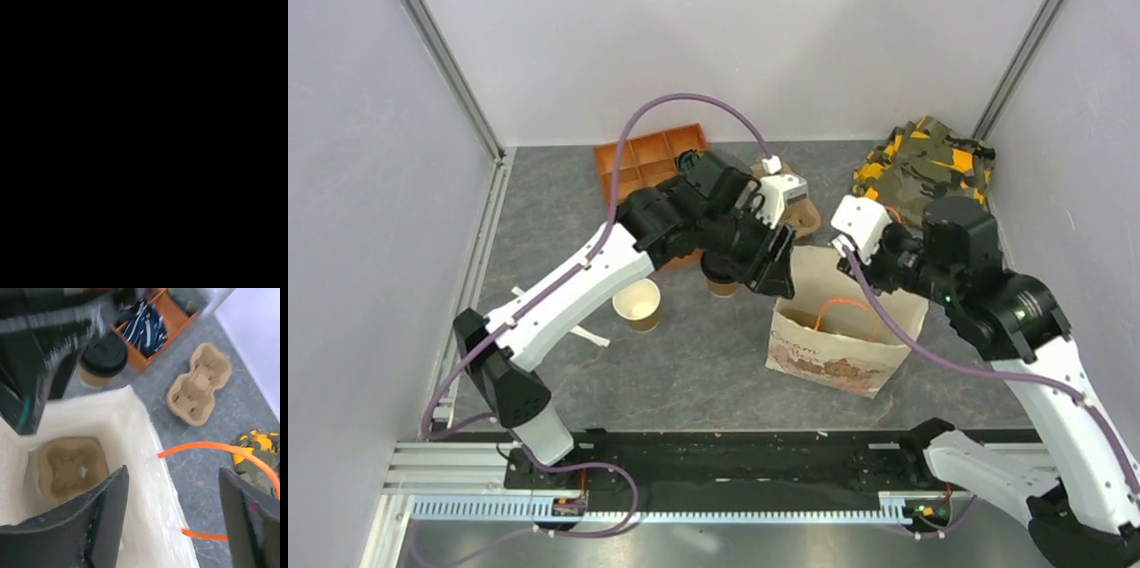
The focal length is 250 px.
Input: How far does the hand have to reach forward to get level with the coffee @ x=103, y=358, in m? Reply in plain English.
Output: Along the gripper's pointing direction, the coffee @ x=103, y=358 lies ahead of the fingertips by 0.273 meters.
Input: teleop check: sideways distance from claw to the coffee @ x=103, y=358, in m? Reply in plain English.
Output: The sideways correction needed to align the end effector with the coffee @ x=103, y=358 is 0.114 meters left.
